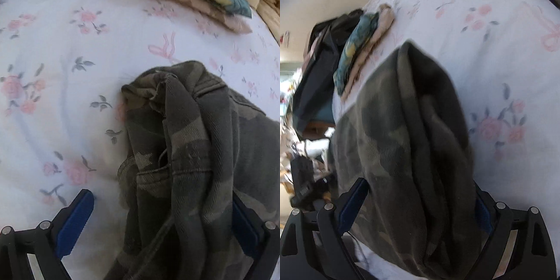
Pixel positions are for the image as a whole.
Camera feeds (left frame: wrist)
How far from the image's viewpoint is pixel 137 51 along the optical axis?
6.21 inches

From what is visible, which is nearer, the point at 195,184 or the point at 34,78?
the point at 195,184

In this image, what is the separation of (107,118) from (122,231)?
3.96 inches

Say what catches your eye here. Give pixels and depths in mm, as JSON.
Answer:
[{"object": "pants", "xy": [196, 162], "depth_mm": 76}, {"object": "flowered bed sheet", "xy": [34, 126], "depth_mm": 111}]

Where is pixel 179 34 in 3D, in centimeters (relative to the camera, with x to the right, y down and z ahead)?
(5.2, -15.3, 18.7)

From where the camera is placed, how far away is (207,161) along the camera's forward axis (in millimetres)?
76

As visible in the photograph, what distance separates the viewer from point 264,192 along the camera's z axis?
94 mm

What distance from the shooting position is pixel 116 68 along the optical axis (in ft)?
0.479

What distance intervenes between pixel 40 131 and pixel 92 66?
0.251 ft

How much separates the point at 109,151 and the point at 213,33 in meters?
0.270

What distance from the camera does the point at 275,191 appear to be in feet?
0.313

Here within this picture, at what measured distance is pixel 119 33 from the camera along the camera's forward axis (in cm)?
15.3

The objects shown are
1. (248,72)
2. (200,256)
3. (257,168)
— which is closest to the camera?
(200,256)

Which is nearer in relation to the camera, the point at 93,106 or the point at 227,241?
the point at 227,241

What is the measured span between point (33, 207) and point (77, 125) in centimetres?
8.0

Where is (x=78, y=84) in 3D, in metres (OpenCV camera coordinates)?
(-0.057, -0.050, 0.130)

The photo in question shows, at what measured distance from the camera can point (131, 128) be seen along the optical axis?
0.396ft

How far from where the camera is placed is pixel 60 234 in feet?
0.207
